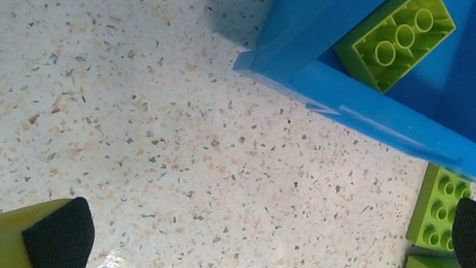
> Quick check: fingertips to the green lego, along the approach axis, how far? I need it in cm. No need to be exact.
12 cm
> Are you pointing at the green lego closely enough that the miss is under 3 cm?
no
